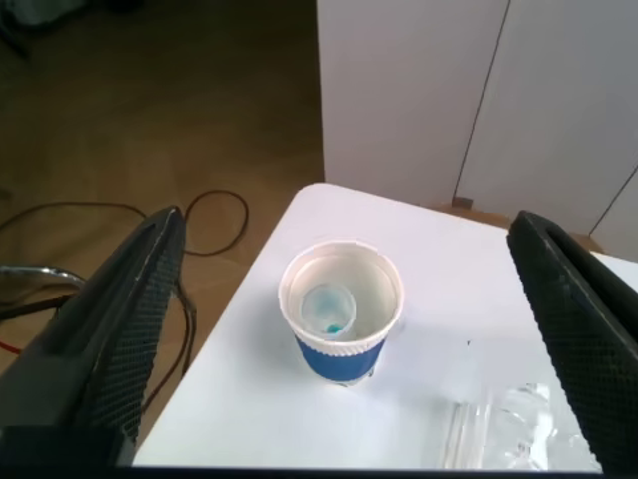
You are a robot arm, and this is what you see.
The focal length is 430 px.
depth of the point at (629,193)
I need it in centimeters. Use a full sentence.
In this image, the depth of the point at (629,193) is roughly 109.7 centimeters.

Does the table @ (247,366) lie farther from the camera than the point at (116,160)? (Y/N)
N

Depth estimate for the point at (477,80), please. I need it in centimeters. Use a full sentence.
The camera sees the point at (477,80) at a depth of 102.1 centimeters.

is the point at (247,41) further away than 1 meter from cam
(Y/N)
Y

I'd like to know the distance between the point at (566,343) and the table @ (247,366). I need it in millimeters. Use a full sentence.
The point at (566,343) and the table @ (247,366) are 275 millimeters apart.

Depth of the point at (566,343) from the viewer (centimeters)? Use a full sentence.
The depth of the point at (566,343) is 9.7 centimeters.

